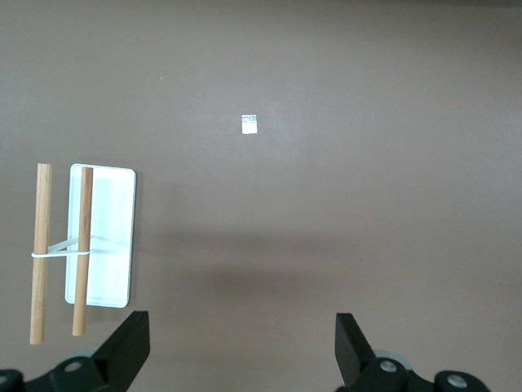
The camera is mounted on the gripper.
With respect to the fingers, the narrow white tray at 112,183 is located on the left.
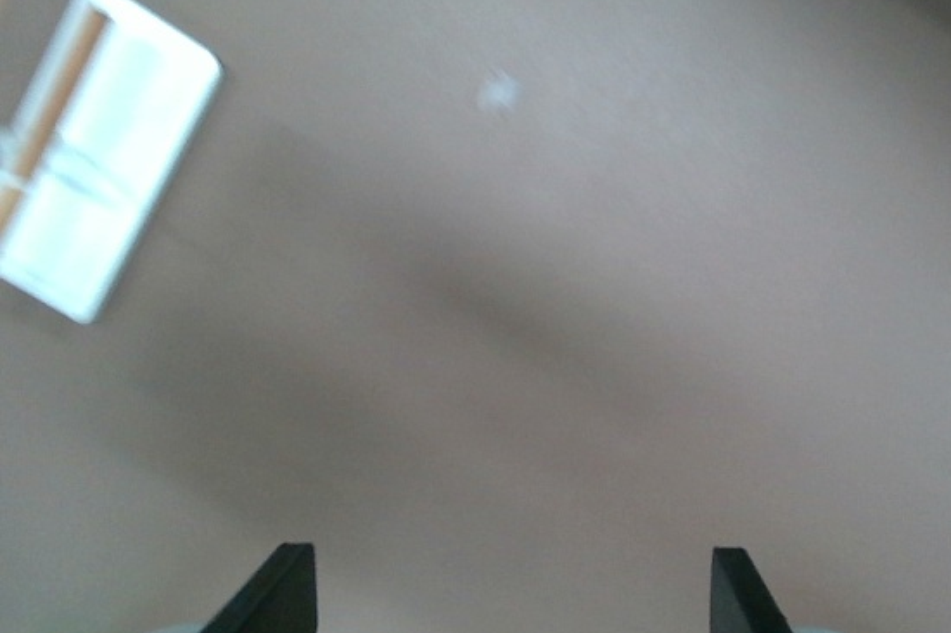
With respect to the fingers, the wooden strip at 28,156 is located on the left.
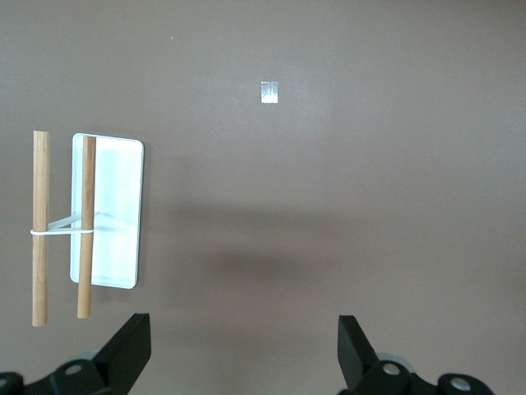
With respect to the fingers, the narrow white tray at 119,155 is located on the left.
